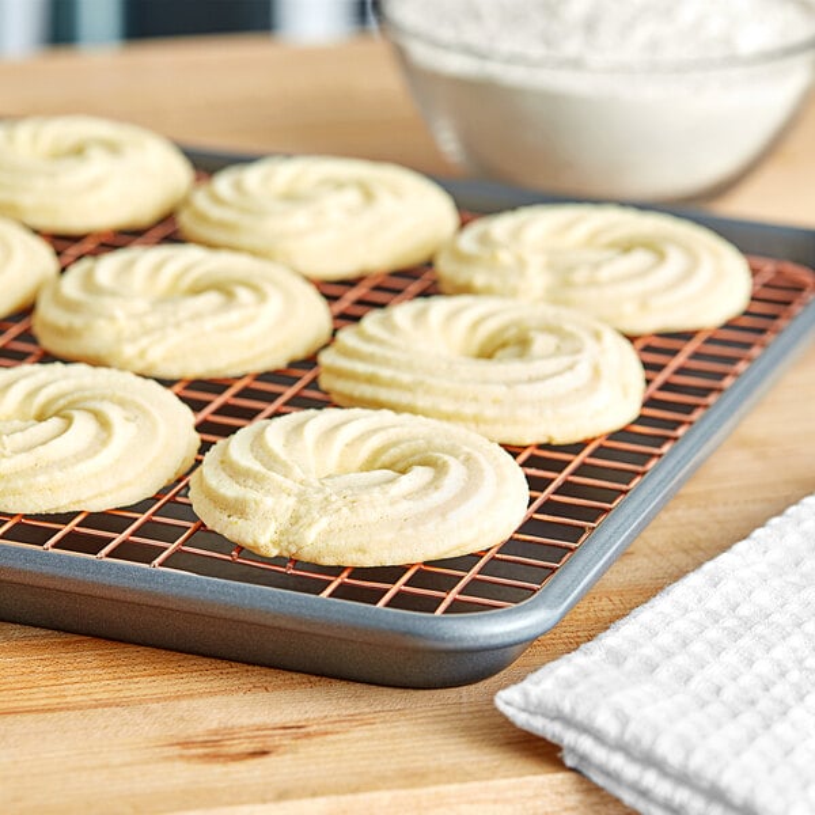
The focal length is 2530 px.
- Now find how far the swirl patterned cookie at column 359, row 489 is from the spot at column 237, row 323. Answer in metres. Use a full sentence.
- As the crow flies, the spot at column 237, row 323 to the swirl patterned cookie at column 359, row 489 is 0.112 meters.
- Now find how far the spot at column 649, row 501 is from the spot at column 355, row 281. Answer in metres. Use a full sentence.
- As the crow flies, the spot at column 355, row 281 to the spot at column 649, row 501 is 0.179 meters.
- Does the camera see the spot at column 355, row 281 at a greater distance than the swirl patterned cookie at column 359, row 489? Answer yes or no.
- Yes
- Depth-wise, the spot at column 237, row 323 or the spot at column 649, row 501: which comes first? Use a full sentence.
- Between the spot at column 237, row 323 and the spot at column 649, row 501, the lens is nearest to the spot at column 649, row 501.
